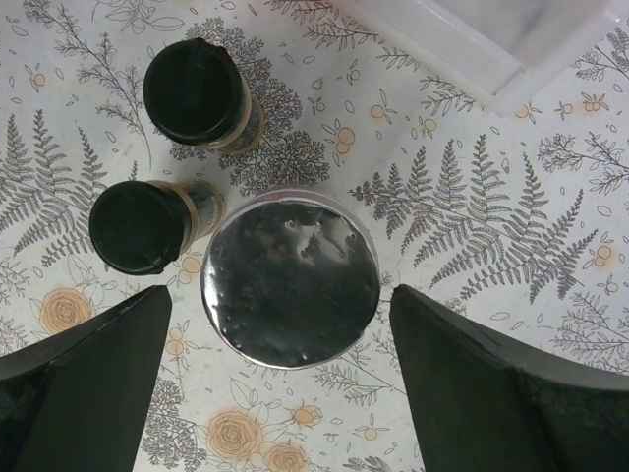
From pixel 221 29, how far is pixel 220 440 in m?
0.281

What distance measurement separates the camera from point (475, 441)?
85mm

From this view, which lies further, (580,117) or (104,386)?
(580,117)

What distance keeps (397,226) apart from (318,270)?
16.1cm

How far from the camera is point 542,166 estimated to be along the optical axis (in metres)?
0.279

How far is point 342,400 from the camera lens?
0.299 meters

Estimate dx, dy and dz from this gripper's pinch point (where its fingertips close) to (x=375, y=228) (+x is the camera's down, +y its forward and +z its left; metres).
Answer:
(-0.025, 0.134, -0.052)

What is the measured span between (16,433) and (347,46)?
10.28 inches

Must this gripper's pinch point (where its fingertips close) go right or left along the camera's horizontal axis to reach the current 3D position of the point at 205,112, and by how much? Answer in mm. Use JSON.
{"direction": "left", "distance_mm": 30}

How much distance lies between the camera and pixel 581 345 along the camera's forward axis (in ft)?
0.972

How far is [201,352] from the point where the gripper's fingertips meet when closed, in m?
0.170

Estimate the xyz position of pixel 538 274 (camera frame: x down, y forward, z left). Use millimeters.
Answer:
(26, 289, -145)

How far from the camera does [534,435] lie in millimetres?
65

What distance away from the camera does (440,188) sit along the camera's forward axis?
0.917 ft

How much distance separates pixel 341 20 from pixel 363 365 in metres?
0.225

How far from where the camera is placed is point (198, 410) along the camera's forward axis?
0.299 m

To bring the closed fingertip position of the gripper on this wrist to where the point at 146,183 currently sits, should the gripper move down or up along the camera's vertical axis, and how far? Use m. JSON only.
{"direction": "up", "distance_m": 0.042}

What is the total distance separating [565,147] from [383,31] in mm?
139

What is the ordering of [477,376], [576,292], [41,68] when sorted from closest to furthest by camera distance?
[477,376] → [41,68] → [576,292]

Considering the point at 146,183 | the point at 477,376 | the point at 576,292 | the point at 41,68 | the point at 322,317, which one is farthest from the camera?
the point at 576,292

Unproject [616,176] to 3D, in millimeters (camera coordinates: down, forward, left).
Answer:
(-37, 281, -189)

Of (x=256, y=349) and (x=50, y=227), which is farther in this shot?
(x=50, y=227)

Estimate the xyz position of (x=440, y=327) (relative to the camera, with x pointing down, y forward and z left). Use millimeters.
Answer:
(22, 102, -29)

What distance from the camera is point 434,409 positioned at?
4.18 inches

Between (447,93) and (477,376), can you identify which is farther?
(447,93)

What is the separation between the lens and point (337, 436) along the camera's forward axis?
30.3 centimetres

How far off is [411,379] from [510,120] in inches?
8.23
